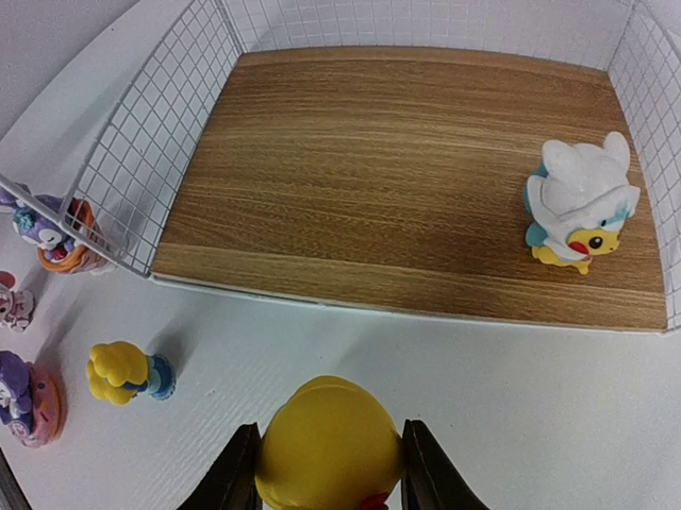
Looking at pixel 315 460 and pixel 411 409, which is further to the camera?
pixel 411 409

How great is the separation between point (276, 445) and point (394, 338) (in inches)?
4.17

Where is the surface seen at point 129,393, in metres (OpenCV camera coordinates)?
(-0.096, 0.065, 0.146)

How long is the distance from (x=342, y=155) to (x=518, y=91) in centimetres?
12.5

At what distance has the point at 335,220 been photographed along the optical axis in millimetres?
187

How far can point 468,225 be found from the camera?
173mm

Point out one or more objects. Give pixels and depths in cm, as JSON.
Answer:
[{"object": "yellow toy", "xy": [325, 430], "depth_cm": 7.3}, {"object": "shelf", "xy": [404, 159], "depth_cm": 19.3}]

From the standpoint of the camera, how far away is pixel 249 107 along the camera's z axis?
233mm

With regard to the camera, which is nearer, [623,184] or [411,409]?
[623,184]

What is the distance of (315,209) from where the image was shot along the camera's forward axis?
19.1 centimetres

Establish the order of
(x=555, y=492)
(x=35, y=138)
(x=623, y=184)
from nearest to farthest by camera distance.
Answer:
1. (x=623, y=184)
2. (x=555, y=492)
3. (x=35, y=138)

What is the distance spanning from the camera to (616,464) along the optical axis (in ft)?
0.406

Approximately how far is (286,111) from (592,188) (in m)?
0.184

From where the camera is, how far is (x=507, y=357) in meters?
0.158

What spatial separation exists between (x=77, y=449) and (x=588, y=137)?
0.380 meters

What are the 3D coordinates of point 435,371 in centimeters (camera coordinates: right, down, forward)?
(4.9, 5.5, 16.2)

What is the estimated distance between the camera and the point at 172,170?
0.241m

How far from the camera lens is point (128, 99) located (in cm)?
29.3
